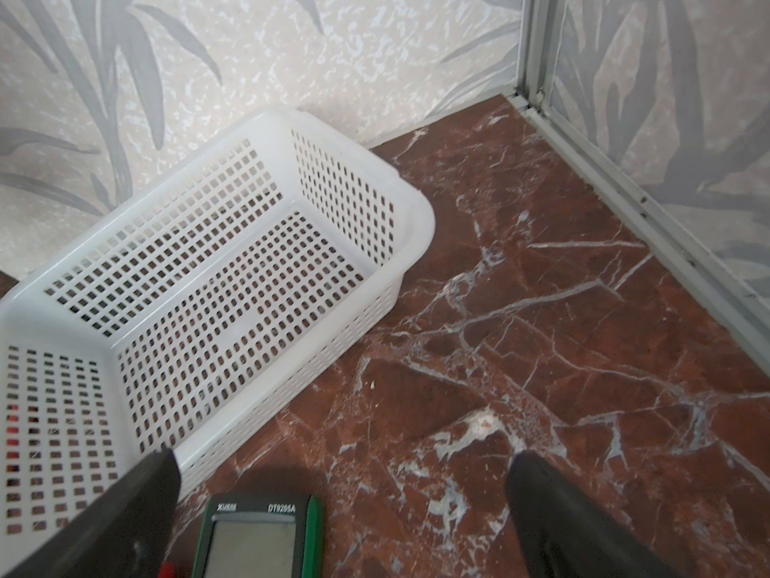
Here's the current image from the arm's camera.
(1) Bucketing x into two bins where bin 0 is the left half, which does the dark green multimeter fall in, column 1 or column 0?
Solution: column 0
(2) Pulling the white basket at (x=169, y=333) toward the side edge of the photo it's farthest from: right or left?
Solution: right
